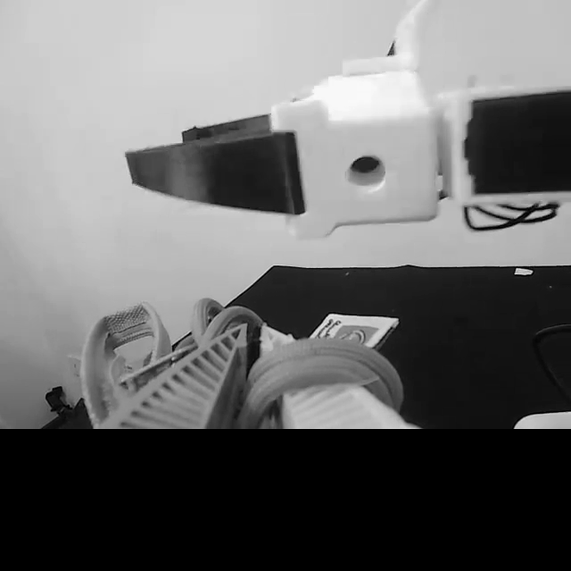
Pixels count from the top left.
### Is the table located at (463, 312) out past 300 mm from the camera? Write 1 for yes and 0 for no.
1

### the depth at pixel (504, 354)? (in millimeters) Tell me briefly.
Somewhere near 366 mm.

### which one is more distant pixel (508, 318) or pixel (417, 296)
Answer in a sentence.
That's pixel (417, 296).

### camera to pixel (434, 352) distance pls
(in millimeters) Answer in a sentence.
I'd estimate 389 mm.

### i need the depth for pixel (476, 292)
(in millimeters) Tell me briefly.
Around 462 mm.

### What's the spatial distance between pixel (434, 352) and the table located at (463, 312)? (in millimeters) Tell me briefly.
Close to 72 mm.

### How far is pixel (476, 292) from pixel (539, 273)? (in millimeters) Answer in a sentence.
That's roughly 80 mm.

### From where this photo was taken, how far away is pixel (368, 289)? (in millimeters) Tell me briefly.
Estimated at 521 mm.

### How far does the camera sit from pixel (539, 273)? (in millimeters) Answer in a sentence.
That's 470 mm.

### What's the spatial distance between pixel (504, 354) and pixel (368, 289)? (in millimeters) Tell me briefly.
Close to 179 mm.

